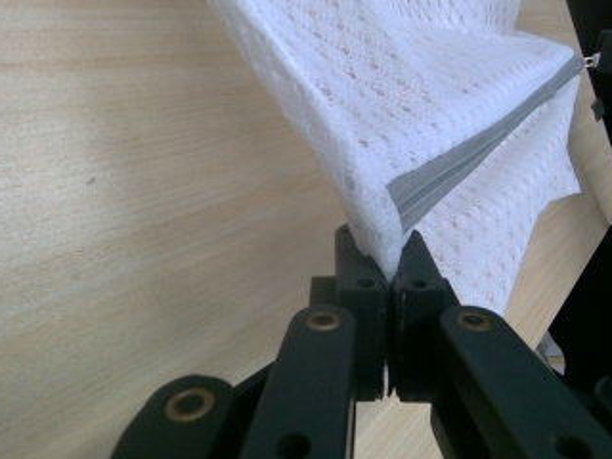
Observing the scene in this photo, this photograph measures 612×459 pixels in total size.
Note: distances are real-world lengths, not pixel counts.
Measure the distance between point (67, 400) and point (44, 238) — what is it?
0.122ft

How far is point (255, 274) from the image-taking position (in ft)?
0.43

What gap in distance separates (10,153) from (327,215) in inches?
3.80

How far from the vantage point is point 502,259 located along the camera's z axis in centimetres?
20.6

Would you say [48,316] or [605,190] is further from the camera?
[605,190]

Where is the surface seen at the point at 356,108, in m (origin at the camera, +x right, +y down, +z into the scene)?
(0.018, -0.044, 0.147)

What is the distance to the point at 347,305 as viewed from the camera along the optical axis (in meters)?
0.08

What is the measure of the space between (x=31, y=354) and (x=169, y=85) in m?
0.08

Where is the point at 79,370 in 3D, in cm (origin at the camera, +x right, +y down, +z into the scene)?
(-5.2, 3.2, 9.8)

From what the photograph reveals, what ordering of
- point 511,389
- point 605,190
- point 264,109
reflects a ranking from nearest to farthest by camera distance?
point 511,389
point 264,109
point 605,190

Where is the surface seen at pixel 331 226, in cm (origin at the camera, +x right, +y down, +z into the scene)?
(1.0, -0.1, 15.7)

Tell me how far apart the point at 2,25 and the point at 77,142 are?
0.03 m

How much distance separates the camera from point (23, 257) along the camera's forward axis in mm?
95

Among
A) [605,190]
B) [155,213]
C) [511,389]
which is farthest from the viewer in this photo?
[605,190]

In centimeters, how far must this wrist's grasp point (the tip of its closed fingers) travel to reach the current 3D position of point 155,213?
6.0

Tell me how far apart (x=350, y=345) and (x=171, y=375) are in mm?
66

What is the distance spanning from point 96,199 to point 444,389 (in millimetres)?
91

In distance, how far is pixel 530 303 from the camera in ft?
0.86

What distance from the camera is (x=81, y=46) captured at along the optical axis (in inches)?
4.33

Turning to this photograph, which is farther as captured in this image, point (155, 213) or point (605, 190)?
point (605, 190)

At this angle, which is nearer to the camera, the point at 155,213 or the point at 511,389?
the point at 511,389

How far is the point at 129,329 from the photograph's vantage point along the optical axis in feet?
0.35

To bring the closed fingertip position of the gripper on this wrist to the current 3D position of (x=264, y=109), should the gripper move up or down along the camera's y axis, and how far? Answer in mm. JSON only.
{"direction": "up", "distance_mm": 48}

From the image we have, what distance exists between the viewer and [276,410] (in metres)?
0.05

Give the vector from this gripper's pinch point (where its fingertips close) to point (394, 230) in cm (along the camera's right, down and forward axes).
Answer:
(0.2, -0.6, -1.9)

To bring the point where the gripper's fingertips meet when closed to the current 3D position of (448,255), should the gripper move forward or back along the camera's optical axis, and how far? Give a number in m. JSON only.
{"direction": "forward", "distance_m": 0.069}

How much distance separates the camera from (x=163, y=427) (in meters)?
0.05
